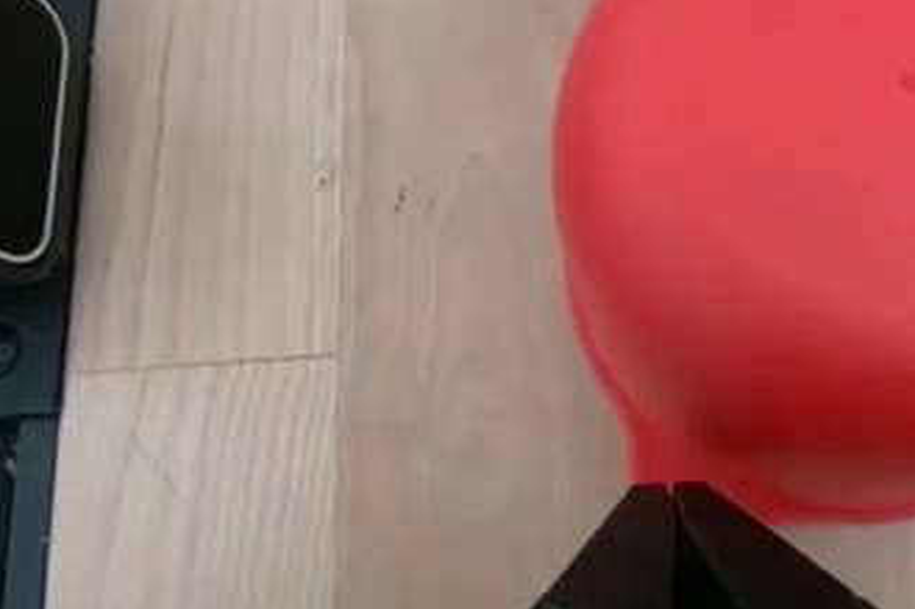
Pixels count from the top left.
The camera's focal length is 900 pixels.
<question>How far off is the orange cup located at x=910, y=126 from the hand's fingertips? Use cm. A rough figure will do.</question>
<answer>Approximately 5 cm.</answer>
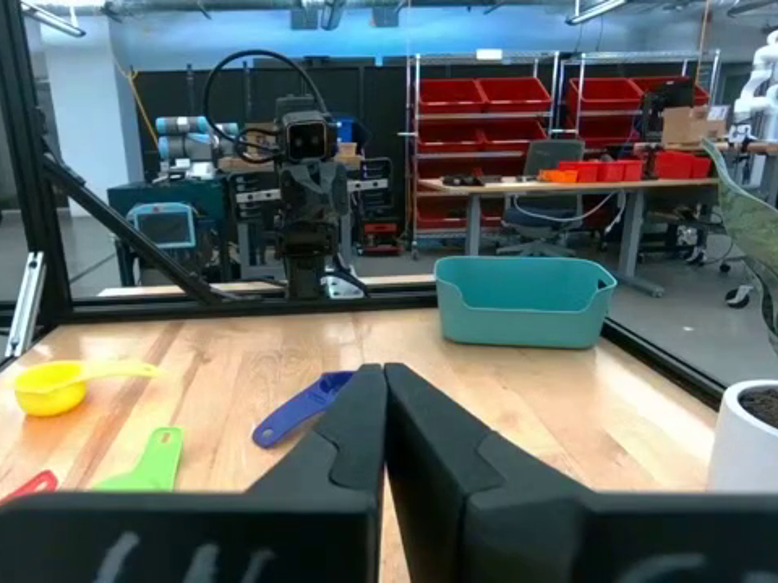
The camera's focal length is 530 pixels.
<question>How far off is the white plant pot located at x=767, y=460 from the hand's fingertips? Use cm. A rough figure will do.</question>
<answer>Approximately 33 cm.</answer>
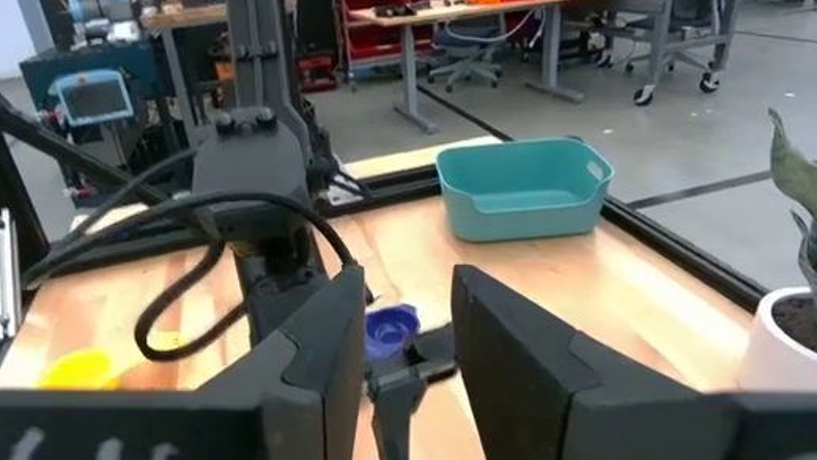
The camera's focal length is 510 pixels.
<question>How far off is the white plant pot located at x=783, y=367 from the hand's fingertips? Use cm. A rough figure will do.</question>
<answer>Approximately 39 cm.</answer>
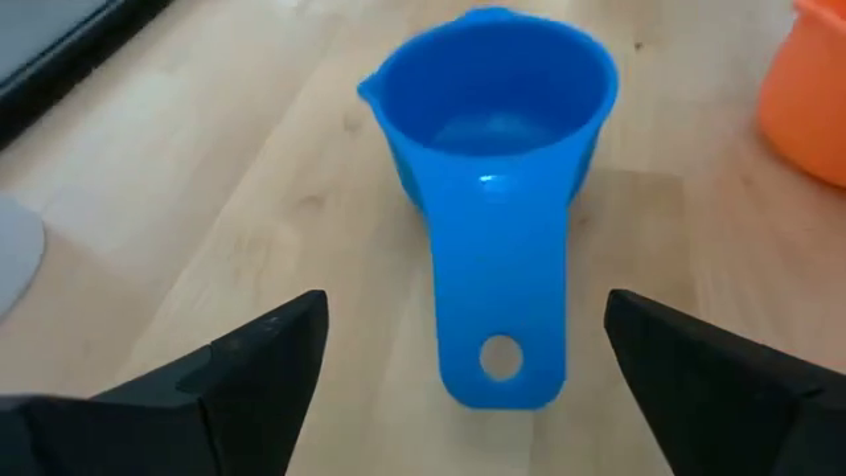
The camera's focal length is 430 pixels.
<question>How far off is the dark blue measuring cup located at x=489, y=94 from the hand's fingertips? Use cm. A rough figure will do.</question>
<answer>Approximately 11 cm.</answer>
